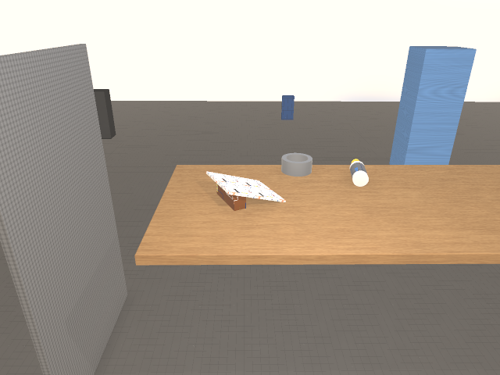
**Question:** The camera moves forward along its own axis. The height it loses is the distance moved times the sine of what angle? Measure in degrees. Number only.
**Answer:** 24

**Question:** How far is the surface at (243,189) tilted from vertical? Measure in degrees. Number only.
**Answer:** 70

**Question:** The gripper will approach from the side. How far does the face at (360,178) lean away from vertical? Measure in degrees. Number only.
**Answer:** 0

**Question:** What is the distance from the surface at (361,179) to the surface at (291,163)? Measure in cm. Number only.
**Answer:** 23.2

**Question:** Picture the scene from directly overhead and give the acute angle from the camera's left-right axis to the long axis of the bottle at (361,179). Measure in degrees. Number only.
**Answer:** 81

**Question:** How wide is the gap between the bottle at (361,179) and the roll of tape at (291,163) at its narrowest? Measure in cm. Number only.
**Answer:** 12.7

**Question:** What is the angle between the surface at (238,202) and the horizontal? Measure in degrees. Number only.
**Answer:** 90

